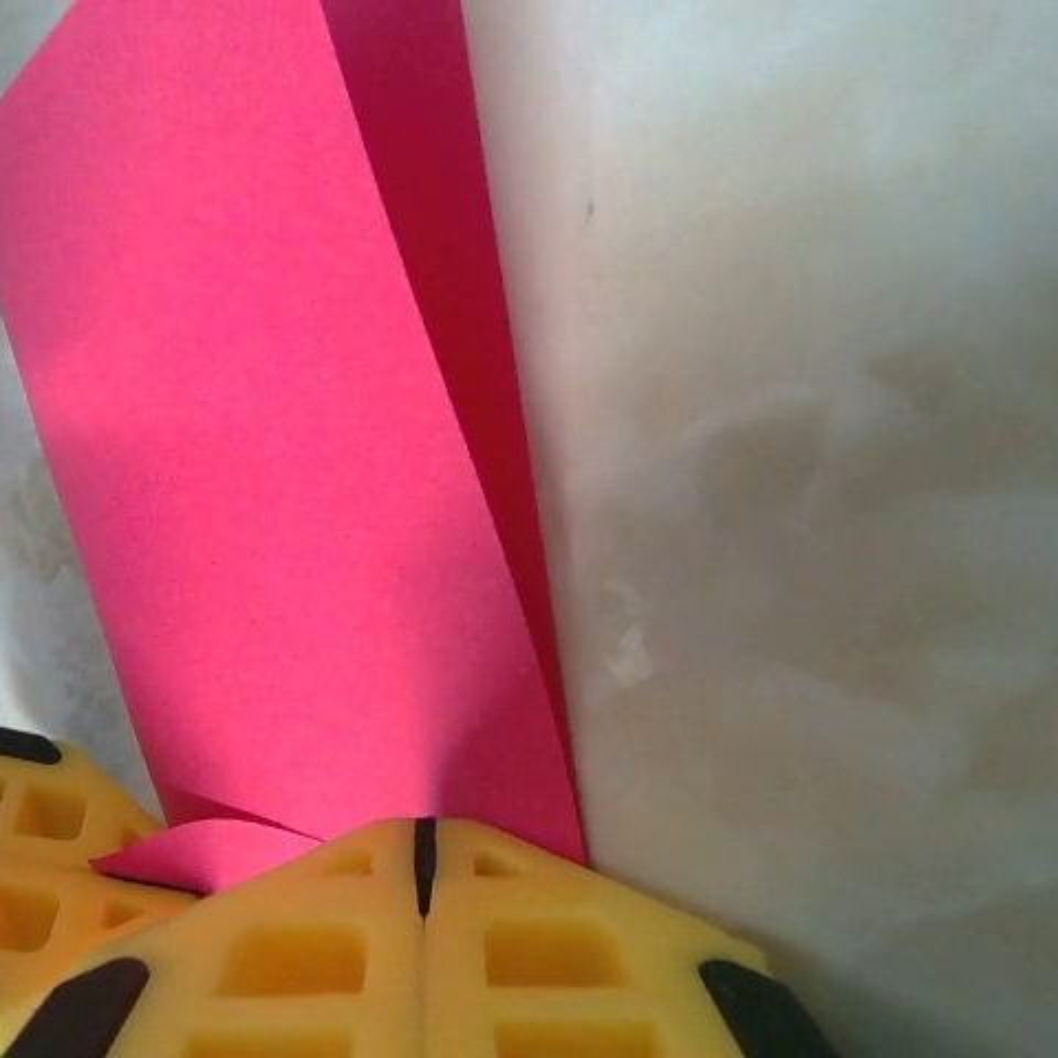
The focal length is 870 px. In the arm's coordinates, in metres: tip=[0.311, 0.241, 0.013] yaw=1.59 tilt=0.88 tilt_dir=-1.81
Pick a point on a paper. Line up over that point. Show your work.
Paper: at (331, 666)
Going straight down, the gripper lands at: (450, 854)
Offset right in the picture ≈ -0.020 m
Offset up in the picture ≈ 0.016 m
Picture right, in the arm's axes = (cos(yaw), sin(yaw)) = (cos(1.59), sin(1.59)) = (-0.019, 1.000)
Picture up, in the arm's axes = (-sin(yaw), cos(yaw)) = (-1.000, -0.019)
Move = offset right × picture right + offset up × picture up = -0.020 × (-0.019, 1.000) + 0.016 × (-1.000, -0.019) = (-0.016, -0.020) m
Target = tip + move = (0.311, 0.241) + (-0.016, -0.020) = (0.295, 0.221) m
Length of the move = √((-0.016)² + (-0.020)²) = 0.026 m
Already lined up (within 0.02 m)? 0.026 ≥ 0.02, so no
